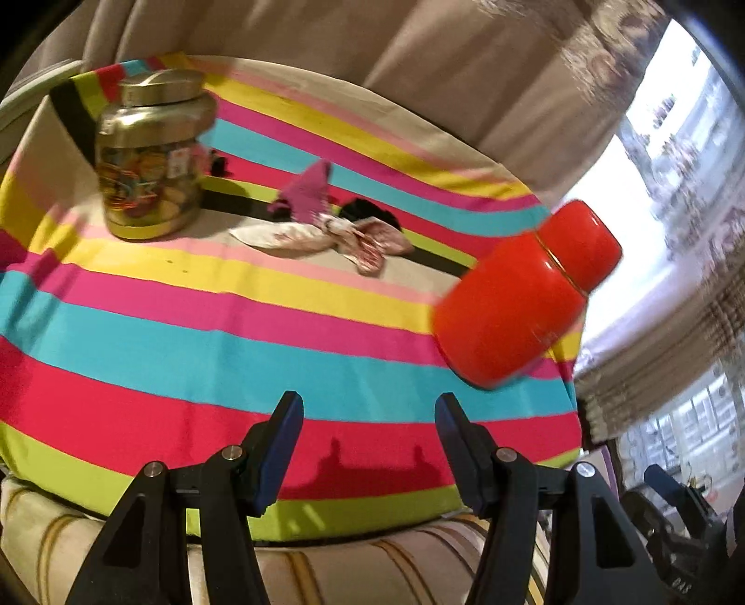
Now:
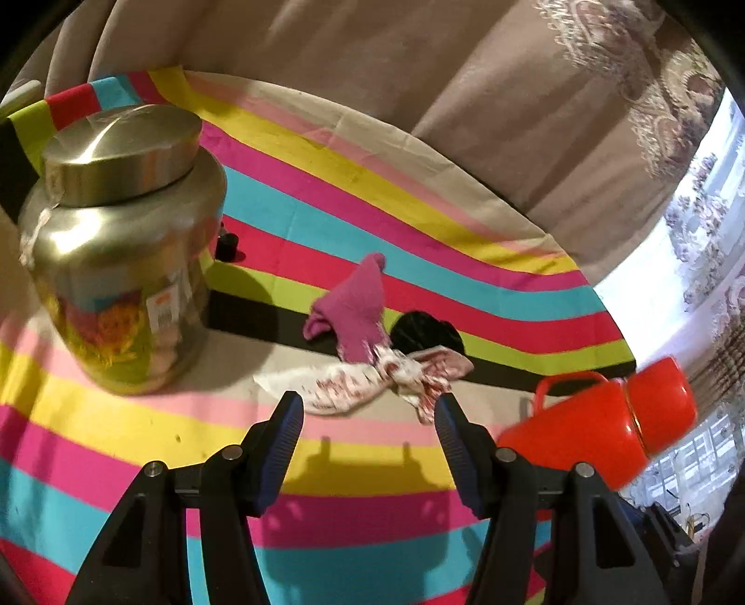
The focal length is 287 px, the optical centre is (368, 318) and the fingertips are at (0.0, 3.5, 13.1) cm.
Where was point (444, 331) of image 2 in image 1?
[383, 214]
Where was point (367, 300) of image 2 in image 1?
[314, 183]
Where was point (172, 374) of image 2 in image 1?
[173, 227]
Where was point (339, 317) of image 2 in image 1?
[293, 195]
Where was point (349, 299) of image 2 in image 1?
[301, 183]
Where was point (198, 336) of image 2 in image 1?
[194, 203]
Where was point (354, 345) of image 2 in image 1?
[303, 212]
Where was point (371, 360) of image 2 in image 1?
[316, 223]
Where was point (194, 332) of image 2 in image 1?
[192, 202]
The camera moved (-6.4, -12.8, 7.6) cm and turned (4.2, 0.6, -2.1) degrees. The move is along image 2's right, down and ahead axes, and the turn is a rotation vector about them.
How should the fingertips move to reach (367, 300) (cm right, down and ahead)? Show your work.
In image 1: (314, 183)
Lens distortion: too large to triangulate
Estimated depth ≈ 25.5 cm
Right of the camera = (x - centre x) × depth / focal length = (367 - 368) × 25.5 / 287 = -0.1 cm
Down from the camera = (y - centre y) × depth / focal length = (300 - 318) × 25.5 / 287 = -1.6 cm
From the fingertips = (right, down, depth) - fingertips = (-0.1, -1.6, 25.5) - (0.0, 3.5, 13.1) = (-0.1, -5.1, 12.4) cm
Between the fingers? no
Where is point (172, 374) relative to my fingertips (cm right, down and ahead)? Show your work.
In image 1: (173, 227)
Lens distortion: too large to triangulate
Estimated depth ≈ 16.9 cm
Right of the camera ≈ -14.1 cm
Down from the camera ≈ 4.0 cm
From the fingertips = (right, down, depth) - fingertips = (-14.1, 4.0, 16.9) - (0.0, 3.5, 13.1) = (-14.1, 0.5, 3.8) cm
Between the fingers? no
